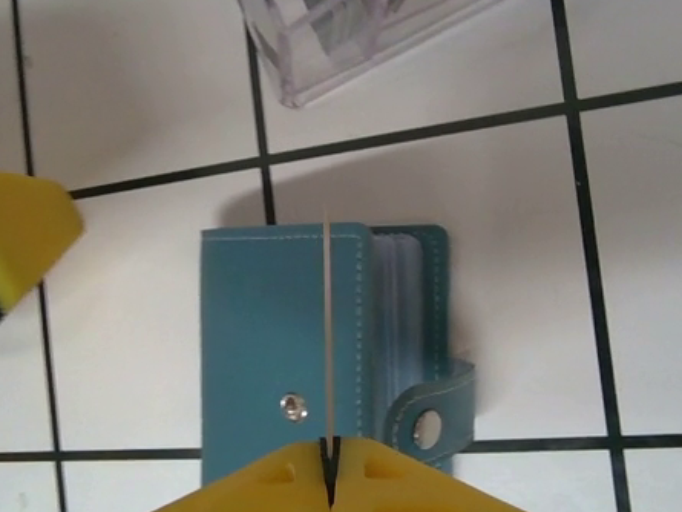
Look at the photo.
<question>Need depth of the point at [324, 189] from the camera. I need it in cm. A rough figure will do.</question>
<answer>about 20 cm</answer>
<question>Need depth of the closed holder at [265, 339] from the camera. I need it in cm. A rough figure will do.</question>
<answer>about 18 cm</answer>
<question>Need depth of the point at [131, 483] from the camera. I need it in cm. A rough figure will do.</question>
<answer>about 22 cm</answer>
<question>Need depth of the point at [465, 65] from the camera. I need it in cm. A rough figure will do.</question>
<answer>about 19 cm</answer>
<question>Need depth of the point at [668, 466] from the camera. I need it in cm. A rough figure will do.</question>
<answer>about 18 cm</answer>
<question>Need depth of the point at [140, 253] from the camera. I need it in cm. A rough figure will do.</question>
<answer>about 22 cm</answer>
